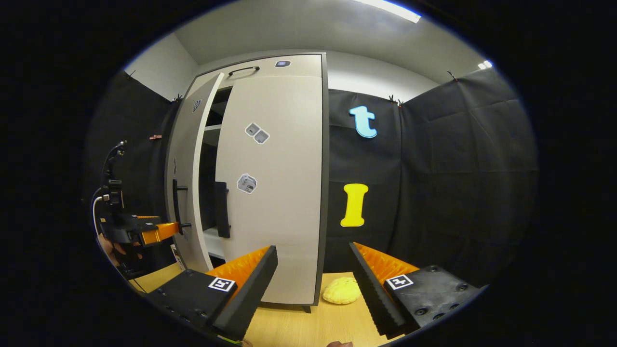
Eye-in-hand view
The spot at (x=398, y=186) or the spot at (x=256, y=195): which one is farther away from the camera?
spot at (x=398, y=186)
The spot at (x=273, y=233) or the spot at (x=416, y=221): which one is farther away from the camera?
spot at (x=416, y=221)
The spot at (x=238, y=144) or the spot at (x=360, y=214): which one is farther away from the camera?
spot at (x=360, y=214)
What is the depth value of the spot at (x=372, y=71)? Measure in centimetres. Just the number.
107.7
